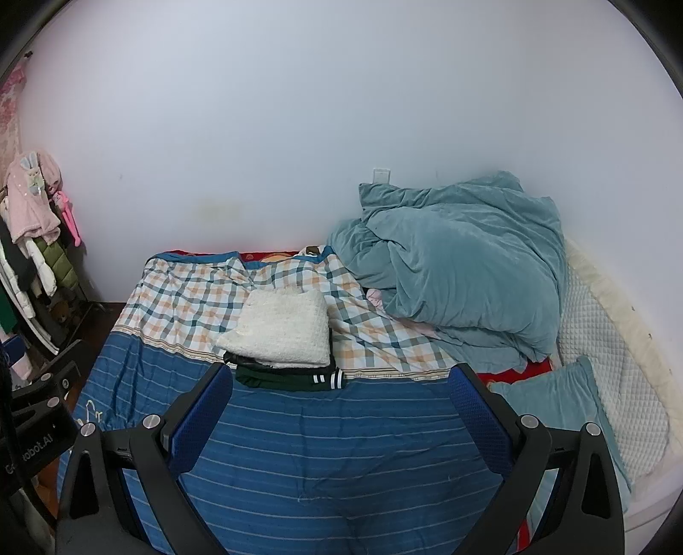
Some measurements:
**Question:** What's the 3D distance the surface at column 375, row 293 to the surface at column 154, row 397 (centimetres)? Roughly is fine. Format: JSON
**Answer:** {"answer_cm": 93}

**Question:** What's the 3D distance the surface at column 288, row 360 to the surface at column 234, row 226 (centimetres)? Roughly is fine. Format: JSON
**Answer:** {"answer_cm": 89}

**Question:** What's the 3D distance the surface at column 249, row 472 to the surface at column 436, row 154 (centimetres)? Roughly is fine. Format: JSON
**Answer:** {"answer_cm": 143}

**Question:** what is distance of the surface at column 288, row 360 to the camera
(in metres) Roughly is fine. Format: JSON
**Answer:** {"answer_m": 0.73}

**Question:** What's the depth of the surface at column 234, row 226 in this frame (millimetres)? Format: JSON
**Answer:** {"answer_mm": 1304}

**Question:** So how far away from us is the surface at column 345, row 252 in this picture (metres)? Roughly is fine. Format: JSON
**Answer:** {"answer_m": 1.11}

